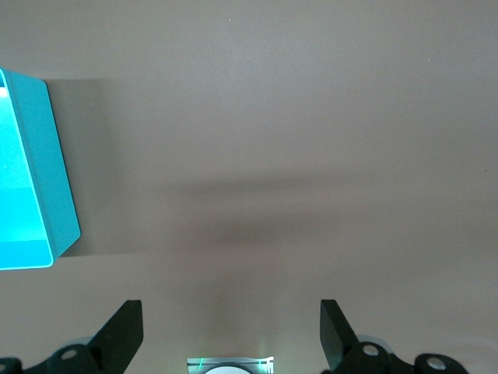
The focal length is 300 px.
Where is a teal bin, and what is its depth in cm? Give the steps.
Location: (47, 231)
Opposite edges: (40, 79), (40, 266)
Size in the image = 266 - 79 = 187 px
Actual size ≈ 31.7 cm
Depth = focal length * actual size / size in the image = 300 * 31.7 / 187 = 50.9 cm
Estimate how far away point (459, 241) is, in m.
0.60
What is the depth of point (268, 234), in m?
0.60
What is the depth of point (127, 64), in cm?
51.4
